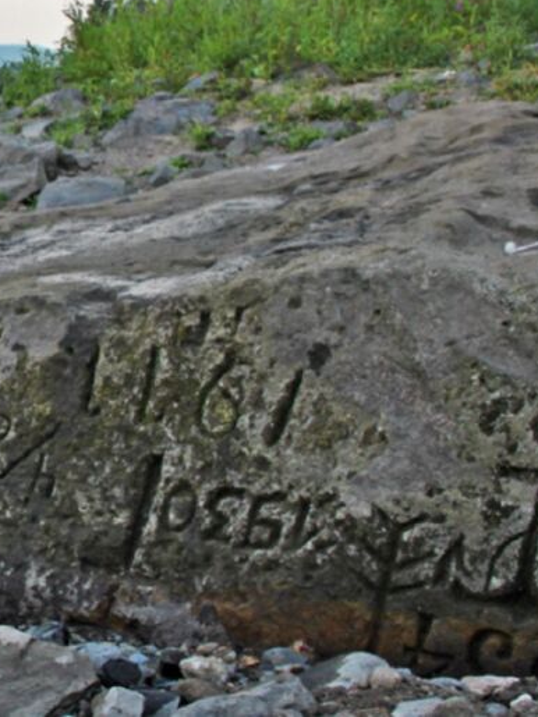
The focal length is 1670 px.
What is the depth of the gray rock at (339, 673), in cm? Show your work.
Edges: (300, 678), (388, 663)
Actual span ≈ 19.5 cm
Apparent span = √((388 - 300)² + (678 - 663)²) = 89 px
Depth = focal length · actual span / apparent span = 1670 · 19.5 / 89 = 365.9 cm
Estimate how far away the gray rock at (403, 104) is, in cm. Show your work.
Edges: (385, 102), (418, 102)
Actual span ≈ 19.2 cm
Apparent span = 418 - 385 = 33 px
Depth = focal length · actual span / apparent span = 1670 · 19.2 / 33 = 971.6 cm
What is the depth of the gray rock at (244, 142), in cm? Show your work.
Edges: (224, 148), (265, 137)
Actual span ≈ 25.0 cm
Apparent span = √((265 - 224)² + (148 - 137)²) = 42 px
Depth = focal length · actual span / apparent span = 1670 · 25.0 / 42 = 994.0 cm
